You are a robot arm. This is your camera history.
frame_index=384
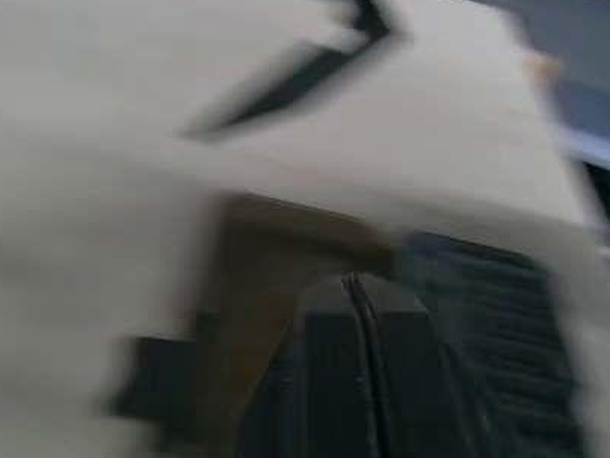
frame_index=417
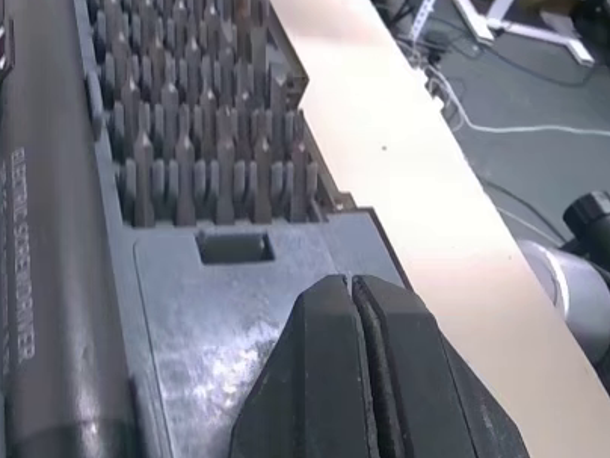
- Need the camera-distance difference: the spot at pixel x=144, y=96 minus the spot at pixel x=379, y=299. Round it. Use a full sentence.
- Taking the spot at pixel x=379, y=299 as the reference, the spot at pixel x=144, y=96 is farther away by 0.05 m.
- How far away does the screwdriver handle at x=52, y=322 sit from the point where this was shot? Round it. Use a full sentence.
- The camera is separated from the screwdriver handle at x=52, y=322 by 0.08 m.
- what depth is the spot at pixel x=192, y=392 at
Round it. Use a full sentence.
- From the lens, the spot at pixel x=192, y=392 is about 0.09 m away.
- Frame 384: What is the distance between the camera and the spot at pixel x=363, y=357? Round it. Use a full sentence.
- Judging by eye, the spot at pixel x=363, y=357 is 0.07 m from the camera.
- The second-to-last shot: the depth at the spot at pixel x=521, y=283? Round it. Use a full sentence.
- The camera depth at the spot at pixel x=521, y=283 is 0.28 m.
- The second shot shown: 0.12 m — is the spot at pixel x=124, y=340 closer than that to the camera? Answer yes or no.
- Yes.
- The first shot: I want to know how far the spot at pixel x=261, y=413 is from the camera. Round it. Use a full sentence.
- The distance from the camera to the spot at pixel x=261, y=413 is 0.06 m.
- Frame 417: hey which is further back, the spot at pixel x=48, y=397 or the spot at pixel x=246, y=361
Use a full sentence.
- Depth comparison of the spot at pixel x=48, y=397 and the spot at pixel x=246, y=361: the farther is the spot at pixel x=246, y=361.
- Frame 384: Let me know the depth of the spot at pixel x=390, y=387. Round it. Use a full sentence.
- Judging by eye, the spot at pixel x=390, y=387 is 0.06 m from the camera.
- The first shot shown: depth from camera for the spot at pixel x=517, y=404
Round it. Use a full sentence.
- The depth of the spot at pixel x=517, y=404 is 0.22 m.
